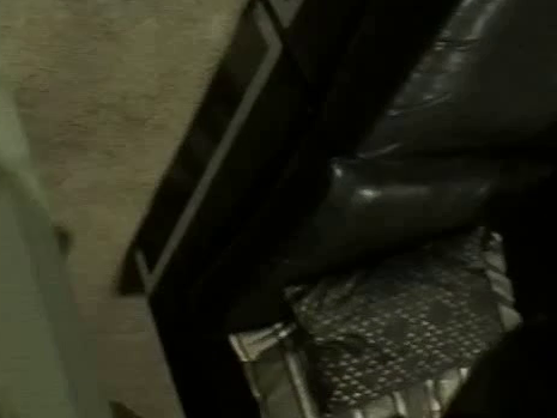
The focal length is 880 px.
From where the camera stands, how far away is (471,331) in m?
1.644

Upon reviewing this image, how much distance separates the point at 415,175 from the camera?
1.453m

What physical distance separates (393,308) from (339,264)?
0.129 metres

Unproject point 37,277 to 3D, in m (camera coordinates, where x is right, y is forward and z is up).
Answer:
(-0.073, 0.278, -0.021)

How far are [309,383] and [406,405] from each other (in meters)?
0.201

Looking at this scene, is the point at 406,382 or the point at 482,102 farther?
the point at 406,382

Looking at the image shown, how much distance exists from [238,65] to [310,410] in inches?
24.82

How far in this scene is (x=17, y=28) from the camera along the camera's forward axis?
1.420 m

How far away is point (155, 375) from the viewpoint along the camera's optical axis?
7.998ft

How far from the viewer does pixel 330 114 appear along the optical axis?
1.364 meters

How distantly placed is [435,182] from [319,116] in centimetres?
25.1

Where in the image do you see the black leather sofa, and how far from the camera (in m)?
(544,53), 1.304 m

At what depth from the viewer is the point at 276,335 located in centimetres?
166.8

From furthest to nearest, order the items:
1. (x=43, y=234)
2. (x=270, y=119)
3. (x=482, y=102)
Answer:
(x=270, y=119) → (x=482, y=102) → (x=43, y=234)

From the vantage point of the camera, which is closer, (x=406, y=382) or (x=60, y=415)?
(x=60, y=415)

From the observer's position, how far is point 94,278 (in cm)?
199.7

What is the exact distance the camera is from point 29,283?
279 millimetres

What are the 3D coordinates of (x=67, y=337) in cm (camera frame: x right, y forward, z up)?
(-6.2, 26.8, -3.9)
